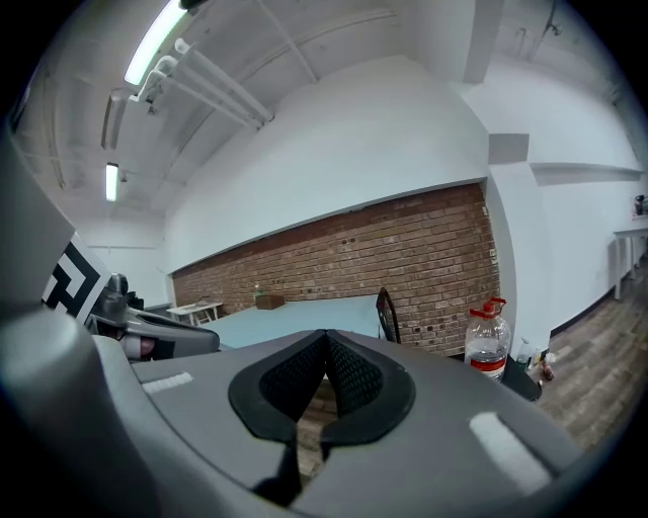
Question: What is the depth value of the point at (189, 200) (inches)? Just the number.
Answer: 55.5

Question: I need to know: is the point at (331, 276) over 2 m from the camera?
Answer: no

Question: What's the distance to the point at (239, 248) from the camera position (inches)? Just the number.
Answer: 46.9

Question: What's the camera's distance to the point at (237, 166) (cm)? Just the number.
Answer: 107.4

